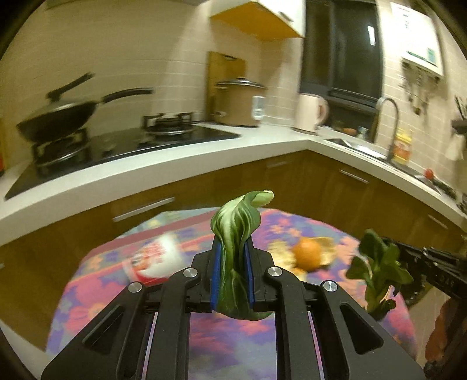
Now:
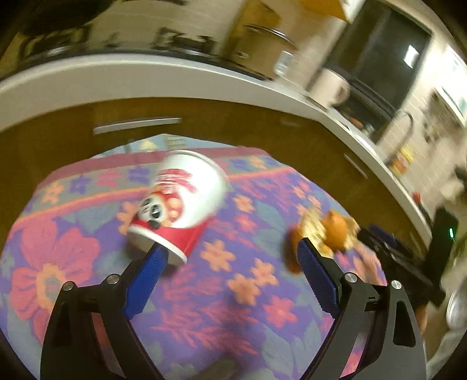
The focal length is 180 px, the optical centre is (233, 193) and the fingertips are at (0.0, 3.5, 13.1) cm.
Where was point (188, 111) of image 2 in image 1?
[179, 189]
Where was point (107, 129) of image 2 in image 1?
[123, 217]
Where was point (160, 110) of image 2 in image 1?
[158, 195]
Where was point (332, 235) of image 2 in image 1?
[302, 258]
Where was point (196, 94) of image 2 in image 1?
[180, 177]
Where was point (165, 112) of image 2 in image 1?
[161, 195]
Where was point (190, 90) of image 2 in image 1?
[172, 176]
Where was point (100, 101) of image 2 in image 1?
[108, 202]
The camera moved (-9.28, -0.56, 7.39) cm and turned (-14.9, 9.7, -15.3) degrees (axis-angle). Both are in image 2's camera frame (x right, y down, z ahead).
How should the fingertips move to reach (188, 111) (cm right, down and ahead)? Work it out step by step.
Match in image 1: (179, 189)
Lens distortion: significant, but it mostly cancels in the depth
Without the rotation = (179, 189) rotated by (14.9, -9.7, 15.3) degrees = (150, 119)
Parallax in x = 150 - 188 = -38 px
Pixels from centre = 150 - 233 = -83 px
Depth = (focal length × move right - pixels from centre × move ahead) / parallax = (180 × (-9.28) - (-83) × 7.39) / (-38) = (-1670.4 - (-613.37)) / (-38) = -1057.03 / (-38) = 27.8 cm
Right of the camera ≈ -7.6 cm
Down from the camera ≈ -13.9 cm
From the fingertips = (right, down, depth) - fingertips = (-7.6, -13.9, 27.8) - (0.0, 3.5, 13.1) = (-7.6, -17.4, 14.7) cm
Would the fingertips close on that exact spot? no
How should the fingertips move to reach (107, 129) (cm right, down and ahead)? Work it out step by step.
Match in image 1: (123, 217)
Lens distortion: too large to triangulate
Estimated depth ≈ 19.5 cm
Right of the camera ≈ -17.7 cm
Down from the camera ≈ -9.0 cm
From the fingertips = (right, down, depth) - fingertips = (-17.7, -9.0, 19.5) - (0.0, 3.5, 13.1) = (-17.7, -12.5, 6.4) cm
Would the fingertips close on that exact spot? no
